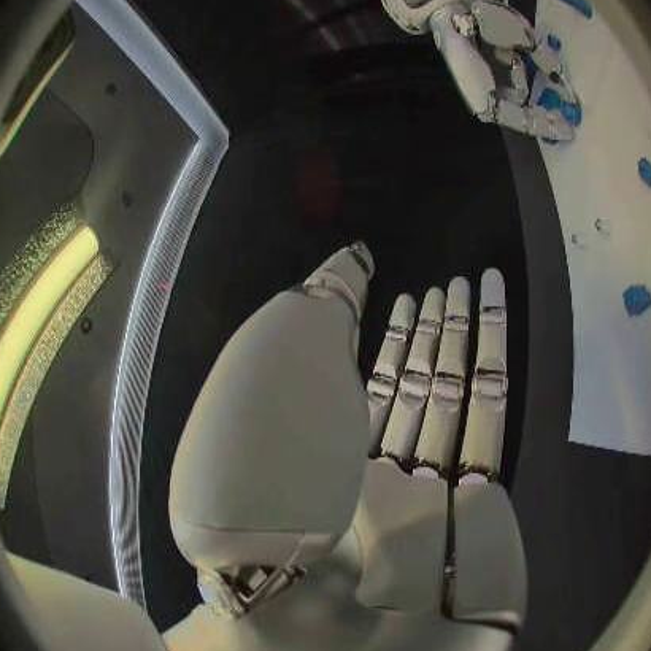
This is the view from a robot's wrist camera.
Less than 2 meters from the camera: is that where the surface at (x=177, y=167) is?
Yes.
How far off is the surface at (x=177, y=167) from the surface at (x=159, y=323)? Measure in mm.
Roughly 947 millimeters.
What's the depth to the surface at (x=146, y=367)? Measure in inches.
Looks like 44.2 inches.
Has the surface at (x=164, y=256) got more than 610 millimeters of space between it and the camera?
Yes.
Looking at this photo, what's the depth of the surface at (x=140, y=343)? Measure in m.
1.105 meters from the camera.
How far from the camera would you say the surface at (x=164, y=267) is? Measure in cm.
Estimated at 121.9 centimeters.
